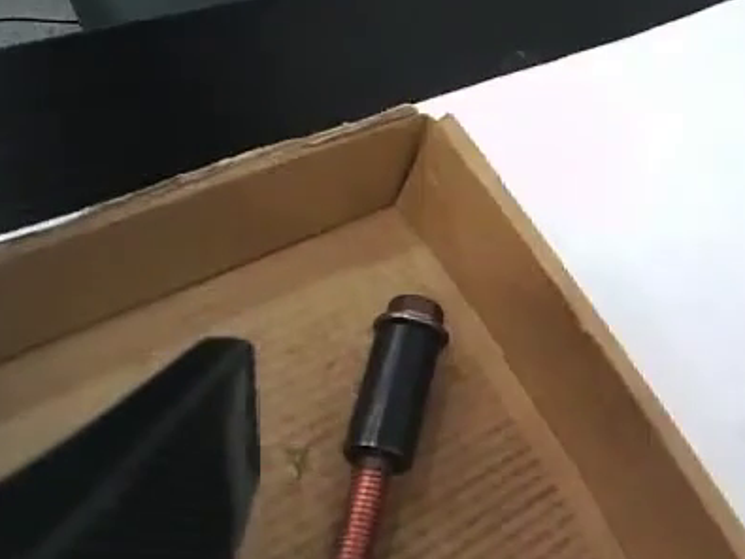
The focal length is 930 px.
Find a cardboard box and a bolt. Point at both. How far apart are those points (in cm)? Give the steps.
Cardboard box: pixel (559, 524), depth ~ 24.3 cm
Bolt: pixel (412, 335), depth ~ 24.4 cm
Offset across the image ~ 6.2 cm
Depth offset = 24.4 - 24.3 = 0.1 cm
Straight-line distance = sqrt(offset across the image**2 + depth offset**2) = sqrt(6.2**2 + 0.1**2) = 6.2 cm
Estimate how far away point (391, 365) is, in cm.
23.8
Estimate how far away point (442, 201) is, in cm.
26.3
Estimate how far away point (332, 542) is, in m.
0.226
